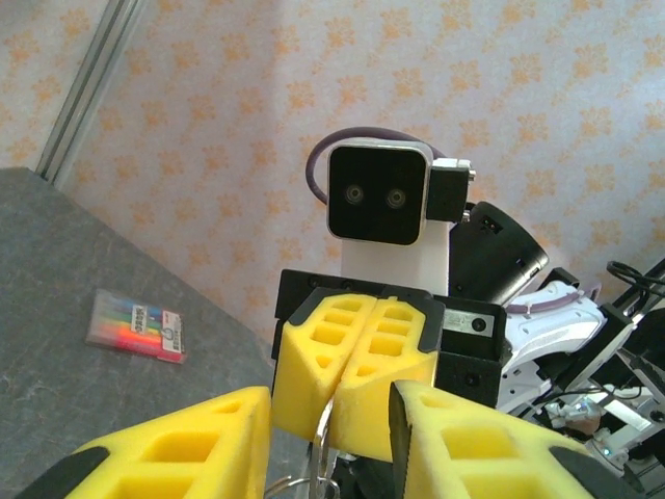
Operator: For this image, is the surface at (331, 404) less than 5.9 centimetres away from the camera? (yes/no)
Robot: No.
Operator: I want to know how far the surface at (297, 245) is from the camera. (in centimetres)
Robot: 79.3
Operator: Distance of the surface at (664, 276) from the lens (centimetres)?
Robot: 65.9
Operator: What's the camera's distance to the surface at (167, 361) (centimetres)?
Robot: 59.4
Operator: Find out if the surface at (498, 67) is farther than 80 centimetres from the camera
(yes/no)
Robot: No.
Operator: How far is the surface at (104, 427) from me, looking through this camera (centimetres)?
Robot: 45.6
